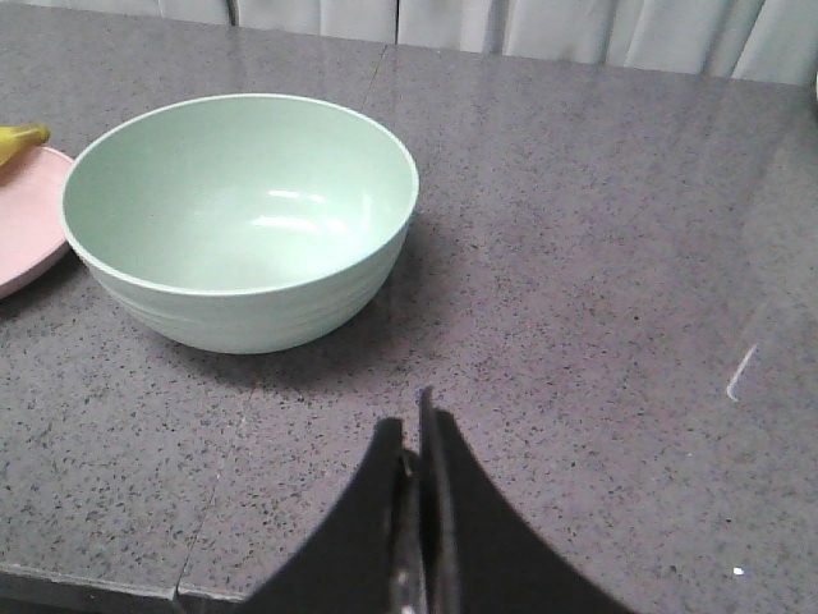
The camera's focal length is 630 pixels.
With the gripper camera fixed, should the bowl located at (239, 218) be shifted right or left to centre it horizontally?
Options: right | left
Answer: right
What horizontal direction, left or right, takes the plate located at (32, 239) to the bowl located at (239, 218) in this picture?
Options: left | right
Answer: right
moving the gripper 200 mm forward: do the fingertips end up short of the plate located at (32, 239)?
Options: Yes | No
Answer: Yes
